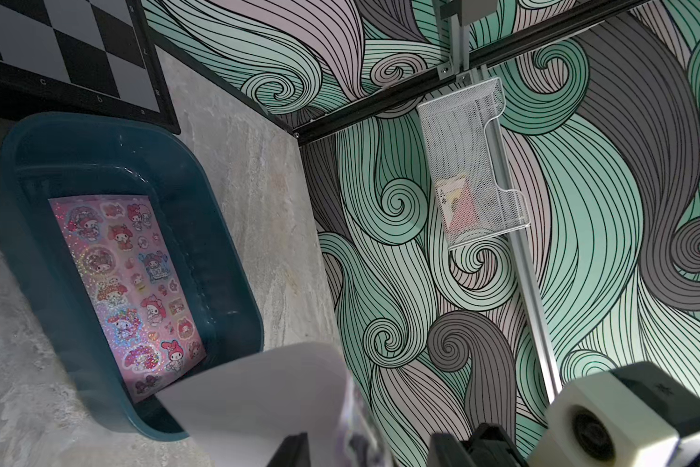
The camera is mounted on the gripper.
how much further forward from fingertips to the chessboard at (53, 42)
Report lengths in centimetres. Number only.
23.6
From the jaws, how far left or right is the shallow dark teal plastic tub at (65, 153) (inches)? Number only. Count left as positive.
+9.9
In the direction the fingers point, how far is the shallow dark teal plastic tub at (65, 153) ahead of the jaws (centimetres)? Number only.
21.1
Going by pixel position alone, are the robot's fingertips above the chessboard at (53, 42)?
no
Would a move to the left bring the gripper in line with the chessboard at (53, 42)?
yes
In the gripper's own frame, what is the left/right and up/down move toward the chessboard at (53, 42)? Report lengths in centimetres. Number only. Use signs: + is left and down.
+25.1, -12.5
